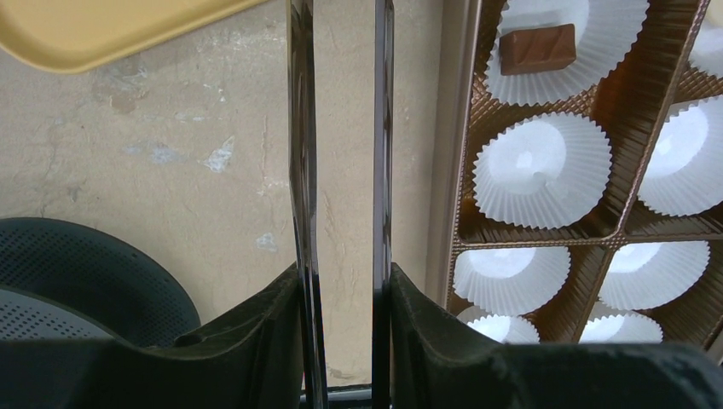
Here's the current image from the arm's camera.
**Question:** Is it false that the yellow tray at (x=64, y=36) sits right of the photo's centre? Answer in JSON.
**Answer:** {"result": "yes"}

**Question:** To turn away from the yellow tray at (x=64, y=36), should the wrist camera pan left or right? Answer in JSON.
**Answer:** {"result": "right"}

